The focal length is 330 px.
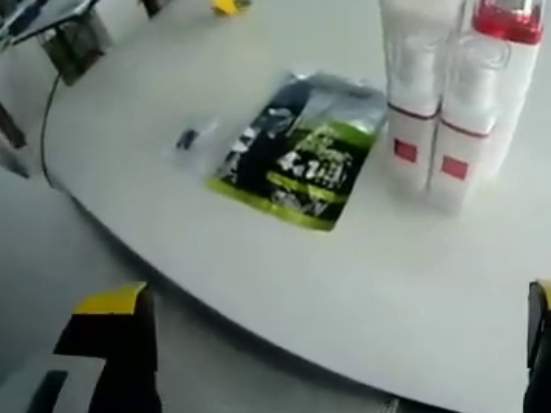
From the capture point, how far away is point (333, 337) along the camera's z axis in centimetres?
18.5

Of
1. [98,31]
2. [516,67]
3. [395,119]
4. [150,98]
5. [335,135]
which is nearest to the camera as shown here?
[516,67]

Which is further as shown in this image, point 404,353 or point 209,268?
point 209,268

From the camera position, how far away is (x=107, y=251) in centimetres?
28.1

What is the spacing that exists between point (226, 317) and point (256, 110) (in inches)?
7.72

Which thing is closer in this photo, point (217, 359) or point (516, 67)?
point (516, 67)

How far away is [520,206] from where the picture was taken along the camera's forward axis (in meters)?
0.185

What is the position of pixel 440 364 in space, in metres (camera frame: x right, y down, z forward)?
(0.087, 0.096, 0.157)

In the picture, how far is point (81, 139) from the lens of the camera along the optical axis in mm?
388

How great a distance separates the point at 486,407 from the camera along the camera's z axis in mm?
133

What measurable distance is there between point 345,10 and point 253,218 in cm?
33.2

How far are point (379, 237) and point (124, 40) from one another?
0.616 m

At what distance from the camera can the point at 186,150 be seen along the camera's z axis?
310 millimetres

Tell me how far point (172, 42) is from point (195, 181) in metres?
0.318

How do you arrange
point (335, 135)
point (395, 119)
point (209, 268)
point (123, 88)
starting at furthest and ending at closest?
point (123, 88) → point (335, 135) → point (209, 268) → point (395, 119)

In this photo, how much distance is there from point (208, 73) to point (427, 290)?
0.341 metres

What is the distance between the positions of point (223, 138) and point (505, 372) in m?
0.292

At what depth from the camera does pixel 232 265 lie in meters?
0.231

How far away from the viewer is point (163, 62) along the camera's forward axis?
0.434 metres

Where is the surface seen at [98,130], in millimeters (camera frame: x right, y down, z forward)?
(-240, -87, 385)

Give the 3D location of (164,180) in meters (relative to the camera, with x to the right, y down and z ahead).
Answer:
(-0.104, -0.021, 0.296)

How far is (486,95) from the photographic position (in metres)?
0.118
